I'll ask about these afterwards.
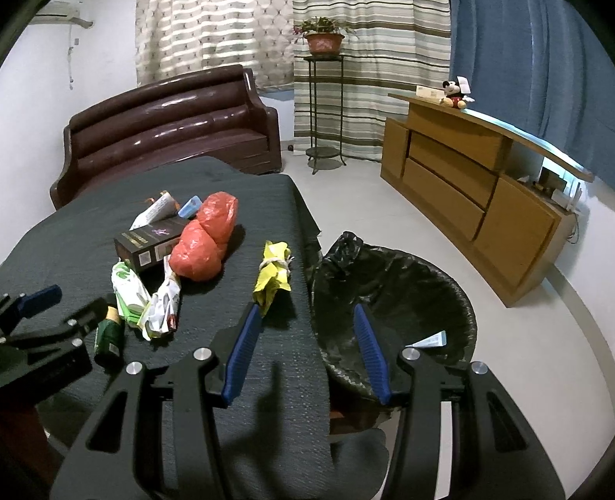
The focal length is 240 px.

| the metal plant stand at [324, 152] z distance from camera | 172.9 cm |
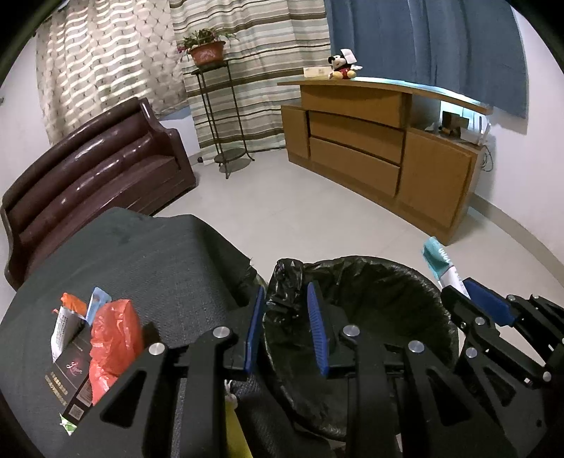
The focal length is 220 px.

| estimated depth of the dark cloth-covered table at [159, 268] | 18.7 cm |
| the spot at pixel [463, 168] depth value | 55.3 cm |
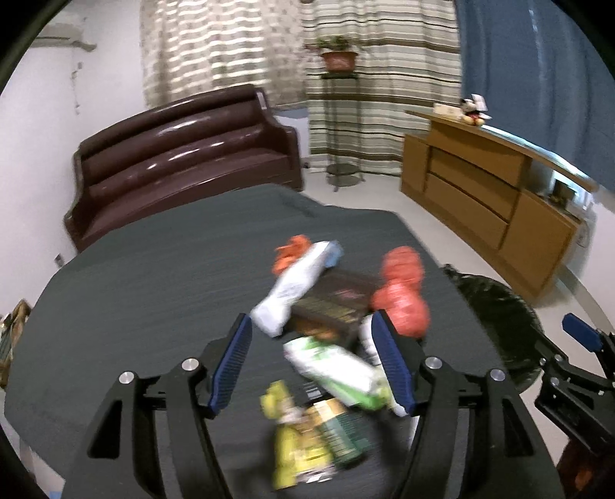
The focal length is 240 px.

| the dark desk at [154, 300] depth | 23.8 cm |
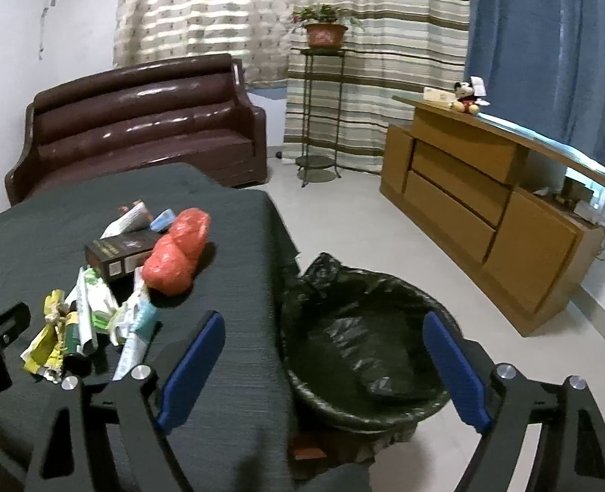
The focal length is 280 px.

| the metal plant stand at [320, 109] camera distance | 180.2 cm |
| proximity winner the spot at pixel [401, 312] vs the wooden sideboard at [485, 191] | the spot at pixel [401, 312] |
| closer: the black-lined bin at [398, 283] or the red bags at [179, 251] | the red bags |
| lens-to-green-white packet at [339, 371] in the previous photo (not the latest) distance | 14.0 cm |
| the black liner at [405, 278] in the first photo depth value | 34.0 cm |
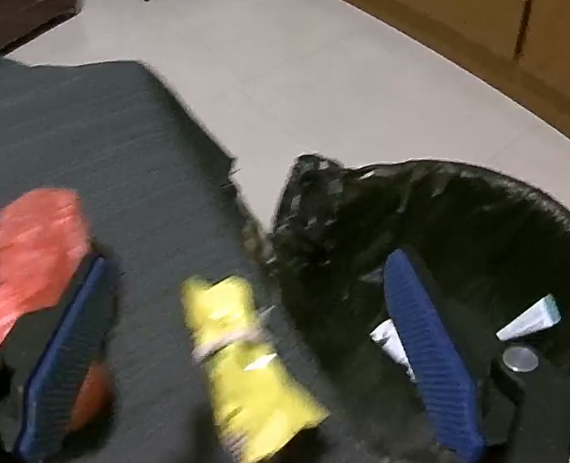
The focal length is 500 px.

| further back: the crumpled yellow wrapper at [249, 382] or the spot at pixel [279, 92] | the spot at pixel [279, 92] |
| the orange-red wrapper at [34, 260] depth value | 14.6 cm |
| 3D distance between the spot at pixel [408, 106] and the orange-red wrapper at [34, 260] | 104.1 cm |
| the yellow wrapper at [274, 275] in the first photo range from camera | 16.0 cm |
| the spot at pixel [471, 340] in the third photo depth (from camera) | 16.8 cm |
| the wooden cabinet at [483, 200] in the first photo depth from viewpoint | 77.6 cm |
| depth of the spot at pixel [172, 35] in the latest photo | 134.2 cm |
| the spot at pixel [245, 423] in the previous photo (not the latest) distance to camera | 13.3 cm |
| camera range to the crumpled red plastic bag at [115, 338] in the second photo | 8.4 cm |
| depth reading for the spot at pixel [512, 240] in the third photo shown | 77.1 cm |
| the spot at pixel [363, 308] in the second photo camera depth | 28.4 cm |
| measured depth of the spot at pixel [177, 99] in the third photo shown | 145.1 cm |
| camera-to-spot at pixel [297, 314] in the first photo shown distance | 15.9 cm |
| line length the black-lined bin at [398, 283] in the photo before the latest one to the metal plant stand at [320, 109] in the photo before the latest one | 174.6 cm |
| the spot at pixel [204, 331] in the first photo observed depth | 14.7 cm |
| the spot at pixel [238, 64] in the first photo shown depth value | 153.7 cm |
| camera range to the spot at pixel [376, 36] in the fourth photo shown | 143.1 cm |
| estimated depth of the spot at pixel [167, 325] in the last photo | 17.8 cm |
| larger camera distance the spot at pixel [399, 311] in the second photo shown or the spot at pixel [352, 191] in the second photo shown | the spot at pixel [352, 191] in the second photo shown |
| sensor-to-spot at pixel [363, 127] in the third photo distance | 165.2 cm |
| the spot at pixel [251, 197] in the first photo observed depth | 29.5 cm |
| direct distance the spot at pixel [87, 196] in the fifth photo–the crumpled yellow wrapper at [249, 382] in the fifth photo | 12.6 cm |
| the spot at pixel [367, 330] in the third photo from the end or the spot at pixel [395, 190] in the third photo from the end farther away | the spot at pixel [395, 190] in the third photo from the end |
